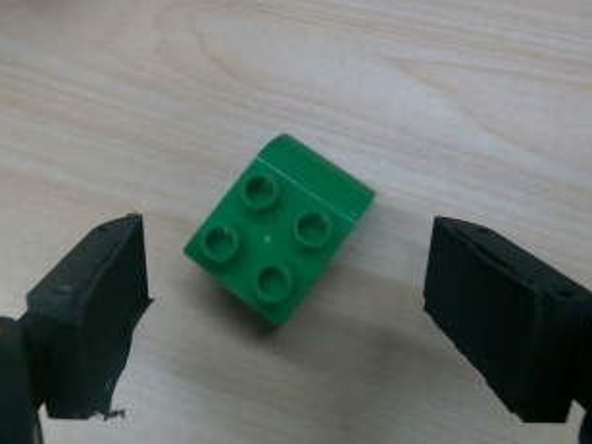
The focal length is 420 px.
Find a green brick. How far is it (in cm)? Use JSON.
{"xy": [279, 231], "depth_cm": 10.5}
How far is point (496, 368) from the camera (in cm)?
7.2
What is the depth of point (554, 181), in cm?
12.2
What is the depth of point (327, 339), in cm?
11.8
